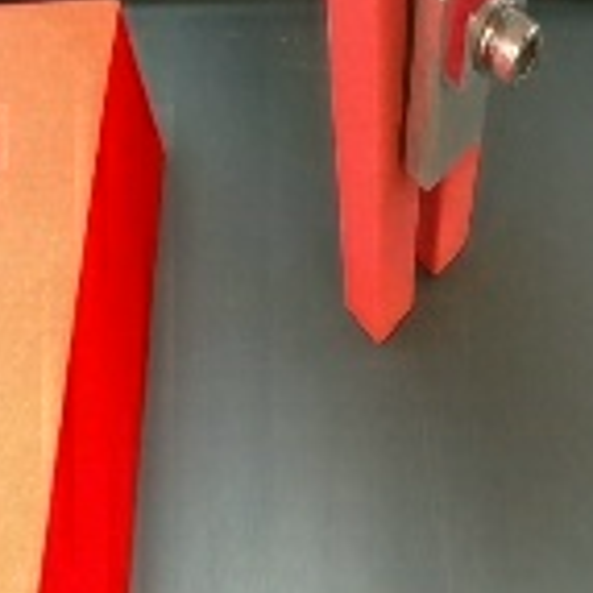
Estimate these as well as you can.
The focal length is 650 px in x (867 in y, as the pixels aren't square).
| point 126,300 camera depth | 18 centimeters |
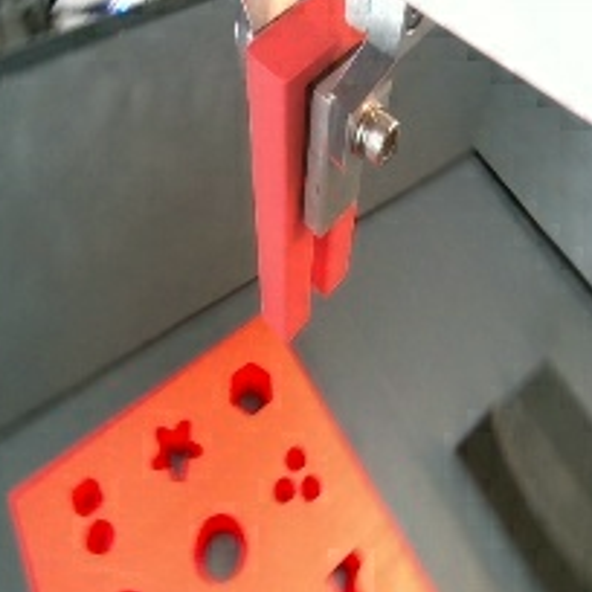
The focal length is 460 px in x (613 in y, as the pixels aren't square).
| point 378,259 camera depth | 51 centimeters |
